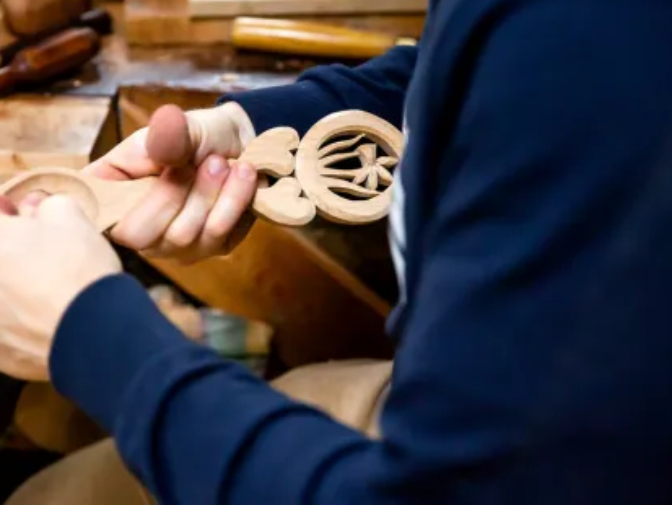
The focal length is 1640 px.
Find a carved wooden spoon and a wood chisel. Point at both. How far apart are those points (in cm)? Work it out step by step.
Carved wooden spoon: pixel (274, 163), depth ≈ 90.4 cm
Wood chisel: pixel (5, 54), depth ≈ 127.5 cm
Gap in the image plane ≈ 23.5 cm
Depth gap = 127.5 - 90.4 = 37.1 cm
Total distance = sqrt(gap in the image plane^2 + depth gap^2) = sqrt(23.5^2 + 37.1^2) = 43.9 cm
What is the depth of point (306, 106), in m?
0.960
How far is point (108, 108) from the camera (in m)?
1.212
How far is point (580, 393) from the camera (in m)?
0.648
